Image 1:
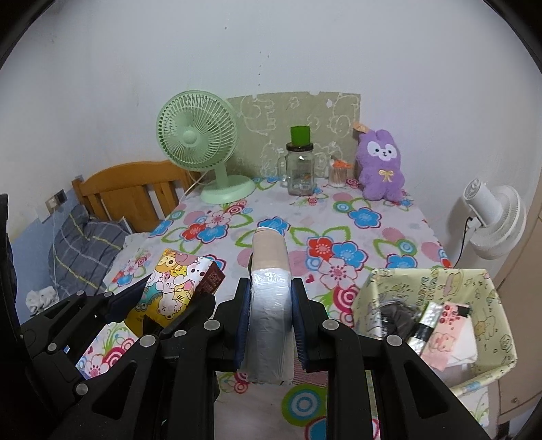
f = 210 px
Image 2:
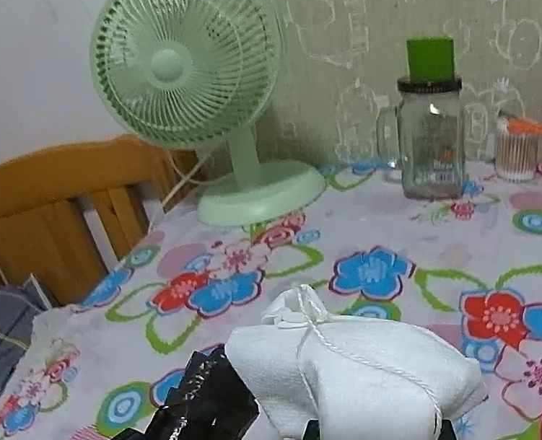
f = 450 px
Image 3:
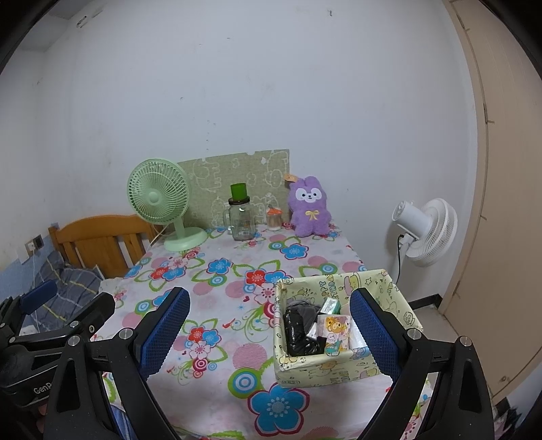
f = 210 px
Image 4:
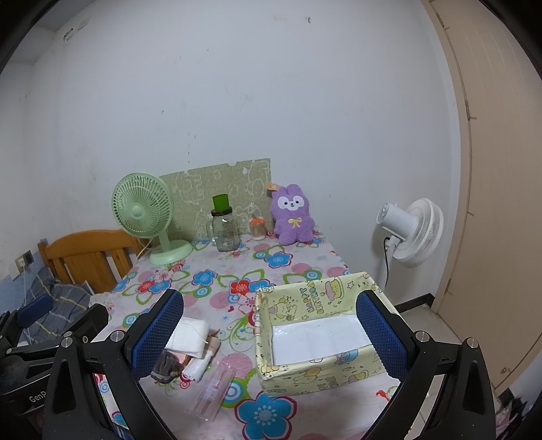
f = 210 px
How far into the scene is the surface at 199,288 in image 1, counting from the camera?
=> The camera is 0.123 metres from the surface at 199,288 in image 1.
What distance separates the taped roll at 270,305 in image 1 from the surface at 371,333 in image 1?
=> Roughly 0.121 metres.
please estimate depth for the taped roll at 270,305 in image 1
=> The depth is 0.099 metres.
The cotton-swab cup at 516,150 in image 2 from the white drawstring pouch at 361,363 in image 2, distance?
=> Close to 0.482 metres.
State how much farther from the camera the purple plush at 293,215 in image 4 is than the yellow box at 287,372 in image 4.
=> 0.495 metres more distance.
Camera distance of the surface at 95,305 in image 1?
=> Maybe 0.092 metres.
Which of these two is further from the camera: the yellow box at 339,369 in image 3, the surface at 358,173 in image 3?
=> The surface at 358,173 in image 3, I'd say.
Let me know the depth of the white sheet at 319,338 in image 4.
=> 0.313 metres or so.
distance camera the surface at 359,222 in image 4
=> It's about 0.841 metres away.
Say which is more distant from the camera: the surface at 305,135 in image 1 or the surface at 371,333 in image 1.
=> The farther one is the surface at 305,135 in image 1.
